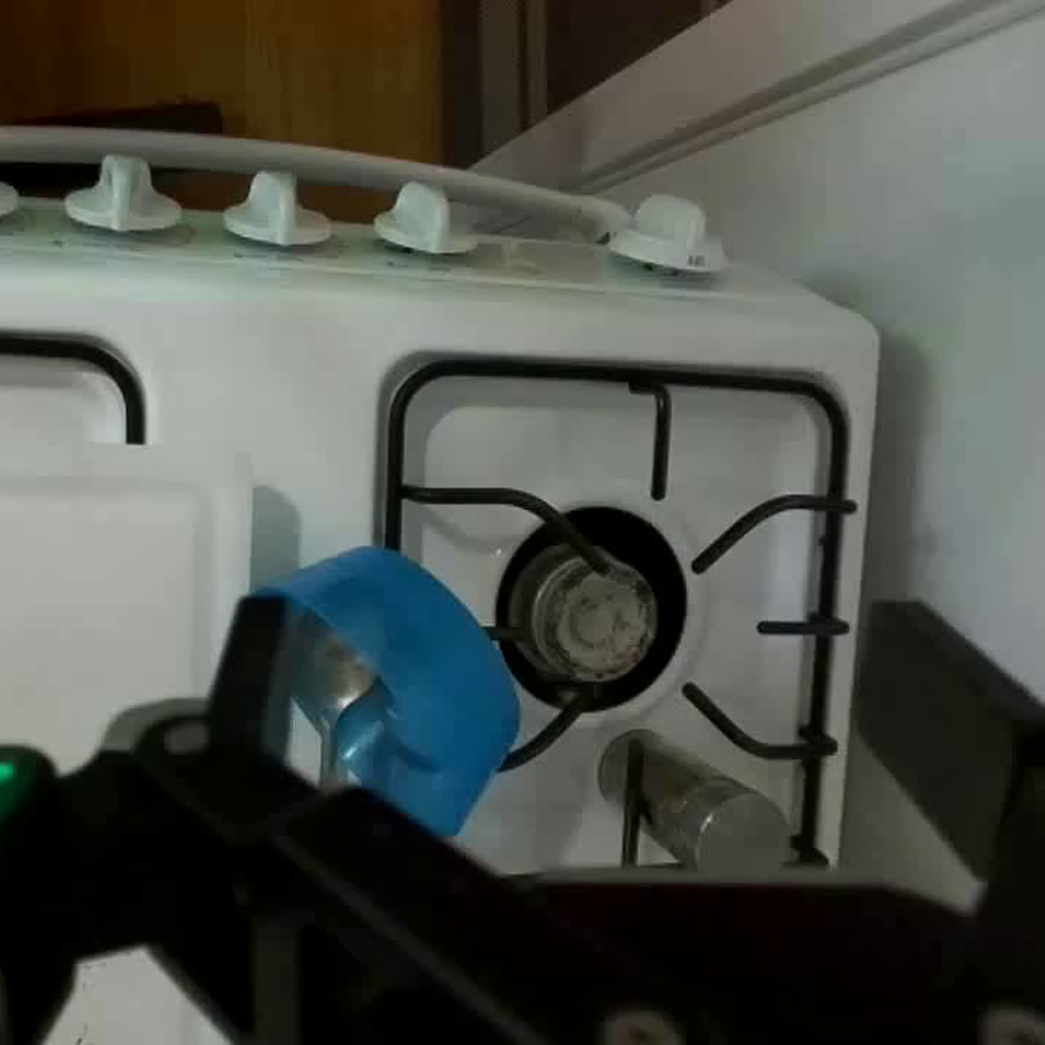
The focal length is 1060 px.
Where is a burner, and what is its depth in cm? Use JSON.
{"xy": [597, 621], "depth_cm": 50.0}
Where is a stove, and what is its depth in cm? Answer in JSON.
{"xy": [565, 415], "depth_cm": 49.0}
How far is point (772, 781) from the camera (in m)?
0.531
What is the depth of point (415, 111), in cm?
139.3
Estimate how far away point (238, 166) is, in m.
0.558
